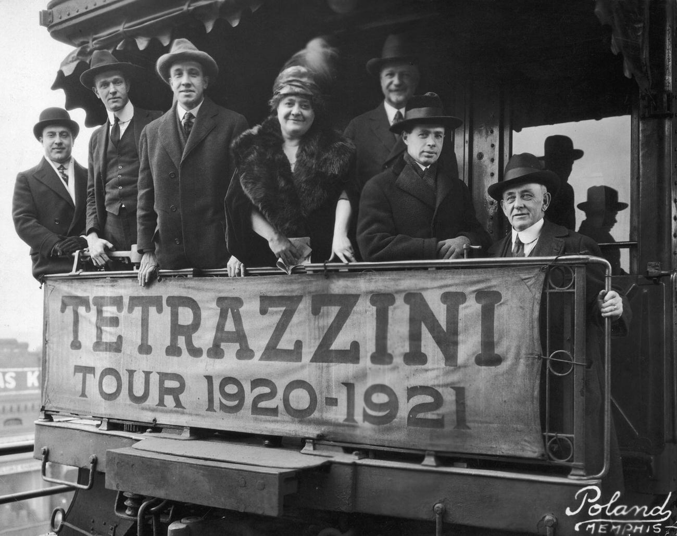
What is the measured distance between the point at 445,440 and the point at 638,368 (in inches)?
55.8

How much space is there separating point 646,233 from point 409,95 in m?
1.88

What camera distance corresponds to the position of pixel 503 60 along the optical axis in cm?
482

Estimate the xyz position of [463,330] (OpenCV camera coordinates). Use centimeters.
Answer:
(72, 36, 373)

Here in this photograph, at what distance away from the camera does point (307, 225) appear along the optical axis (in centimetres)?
486

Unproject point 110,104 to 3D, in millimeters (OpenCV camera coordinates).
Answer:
(-2159, -1543, 6129)

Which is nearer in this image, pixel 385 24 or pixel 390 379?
pixel 390 379

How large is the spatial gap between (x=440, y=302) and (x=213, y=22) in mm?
2746

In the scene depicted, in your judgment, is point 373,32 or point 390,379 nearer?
point 390,379

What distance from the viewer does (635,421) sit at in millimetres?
4121

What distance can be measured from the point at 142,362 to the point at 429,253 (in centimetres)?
247

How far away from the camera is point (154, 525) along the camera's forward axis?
4.49 m

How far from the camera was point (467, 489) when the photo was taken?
3.61 m

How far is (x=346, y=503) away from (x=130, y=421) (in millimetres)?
2144

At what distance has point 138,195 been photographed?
5.70 metres

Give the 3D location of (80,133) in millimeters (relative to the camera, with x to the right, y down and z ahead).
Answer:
(-2586, -1352, 6512)

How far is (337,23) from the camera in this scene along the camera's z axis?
488cm

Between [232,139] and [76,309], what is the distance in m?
2.02

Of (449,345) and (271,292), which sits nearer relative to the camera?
(449,345)

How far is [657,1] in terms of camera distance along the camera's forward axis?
11.7 ft

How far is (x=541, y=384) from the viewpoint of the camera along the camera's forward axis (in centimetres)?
361
